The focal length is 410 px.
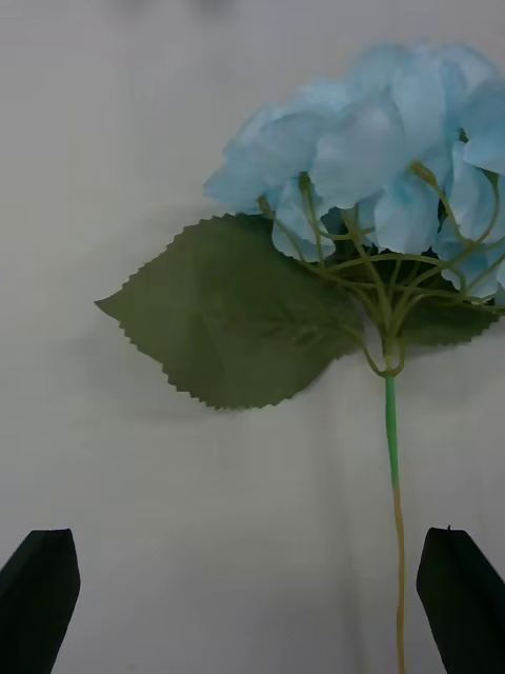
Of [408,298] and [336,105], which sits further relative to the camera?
[408,298]

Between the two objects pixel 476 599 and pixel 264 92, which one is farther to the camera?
pixel 264 92

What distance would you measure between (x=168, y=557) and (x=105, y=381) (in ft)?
0.288

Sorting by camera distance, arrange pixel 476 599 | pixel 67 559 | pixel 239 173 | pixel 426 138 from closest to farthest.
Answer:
pixel 476 599
pixel 67 559
pixel 426 138
pixel 239 173

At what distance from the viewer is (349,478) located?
0.646 feet

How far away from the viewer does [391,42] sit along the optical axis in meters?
0.209

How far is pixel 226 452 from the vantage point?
0.196m

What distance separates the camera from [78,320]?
0.196m

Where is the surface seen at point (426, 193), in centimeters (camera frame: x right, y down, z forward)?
(5.6, -4.6, 13.1)

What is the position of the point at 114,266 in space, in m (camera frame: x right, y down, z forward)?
(-0.065, -0.034, 0.198)

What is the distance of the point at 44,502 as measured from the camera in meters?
0.192

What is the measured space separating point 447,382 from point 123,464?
16.1 cm

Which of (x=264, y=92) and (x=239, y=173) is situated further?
(x=264, y=92)

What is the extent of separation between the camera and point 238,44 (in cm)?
20.6

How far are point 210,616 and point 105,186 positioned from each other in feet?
0.692

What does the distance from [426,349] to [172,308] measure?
0.124 metres

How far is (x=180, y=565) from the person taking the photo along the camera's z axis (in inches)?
7.57

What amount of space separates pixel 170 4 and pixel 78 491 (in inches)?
9.60

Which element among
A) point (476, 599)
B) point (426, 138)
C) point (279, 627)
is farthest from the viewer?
point (279, 627)

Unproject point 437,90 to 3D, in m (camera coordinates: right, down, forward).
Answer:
(0.057, -0.075, 0.124)

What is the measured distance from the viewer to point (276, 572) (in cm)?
19.4

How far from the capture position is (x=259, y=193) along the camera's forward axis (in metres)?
0.164

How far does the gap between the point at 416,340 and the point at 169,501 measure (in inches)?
5.39
